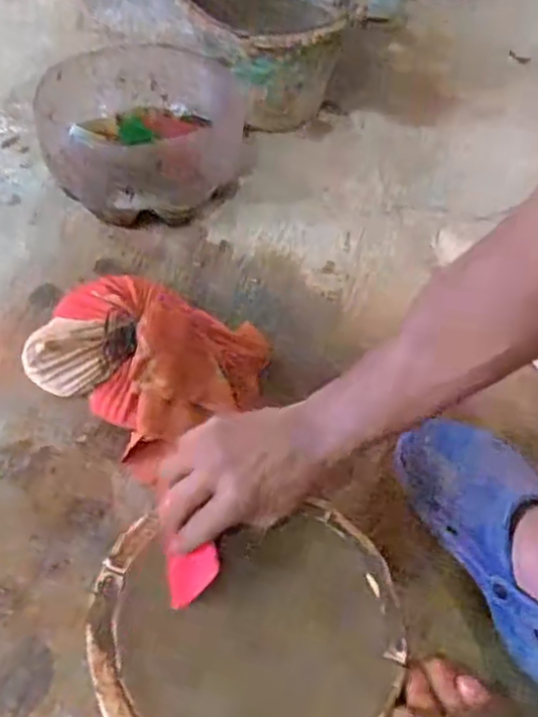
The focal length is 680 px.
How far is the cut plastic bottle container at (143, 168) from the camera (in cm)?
87.4
